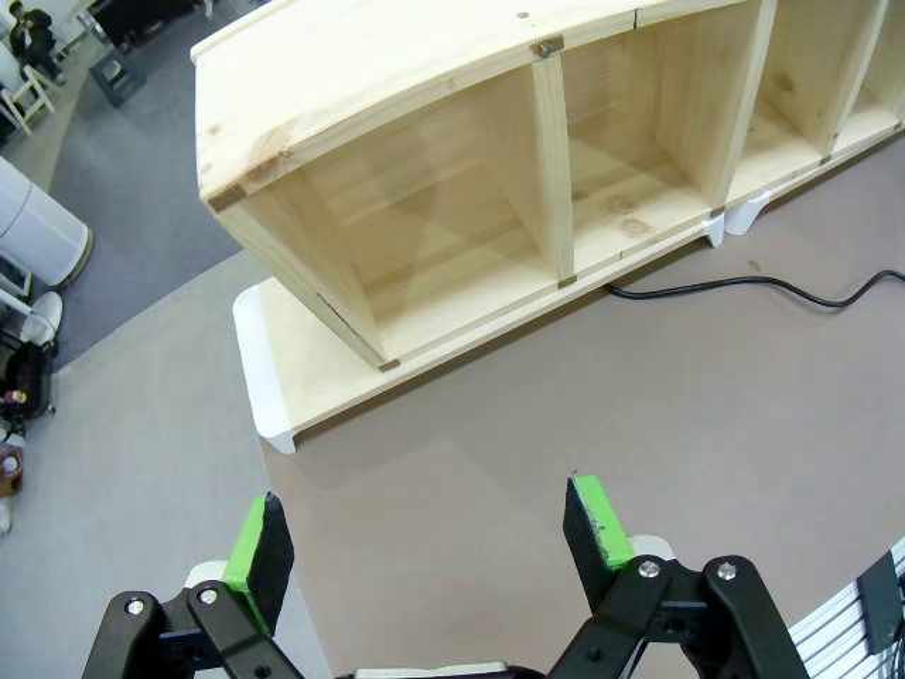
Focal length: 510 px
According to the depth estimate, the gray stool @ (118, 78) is 246.6 centimetres from the camera.
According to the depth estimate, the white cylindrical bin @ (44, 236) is 152.9 centimetres from the camera.
